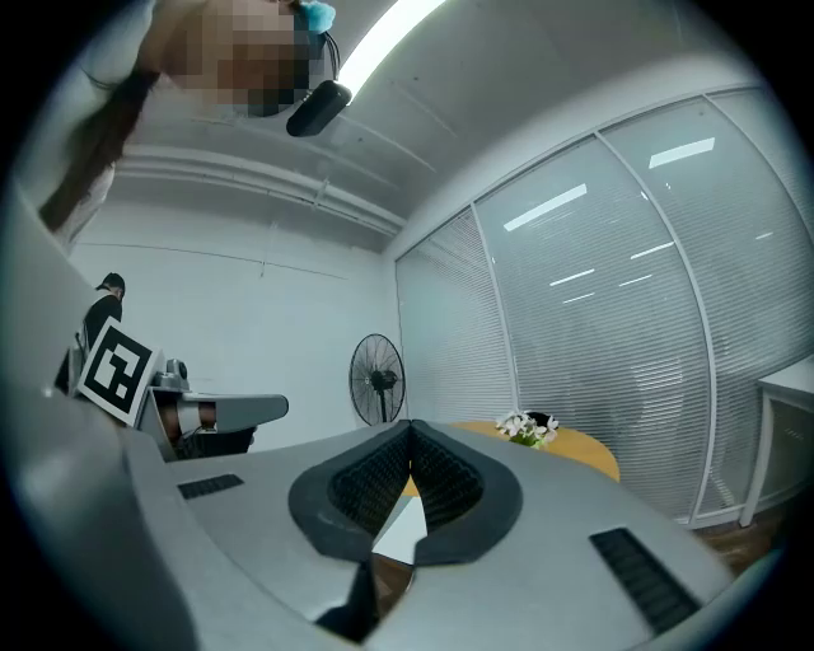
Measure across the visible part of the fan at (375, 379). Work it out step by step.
True span ~ 47.2 cm
Opposite edges: (349, 379), (403, 379)
Span in pixels = 403 - 349 = 54 px
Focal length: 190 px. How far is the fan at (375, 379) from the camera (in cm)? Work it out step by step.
Distance = focal length * true span / span in pixels = 190 * 47.2 / 54 = 166.1 cm
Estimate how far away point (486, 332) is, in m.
1.286
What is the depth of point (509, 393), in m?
1.096
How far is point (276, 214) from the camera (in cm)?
172.4
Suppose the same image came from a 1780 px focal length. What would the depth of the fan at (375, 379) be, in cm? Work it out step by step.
Distance = focal length * true span / span in pixels = 1780 * 47.2 / 54 = 1555.9 cm
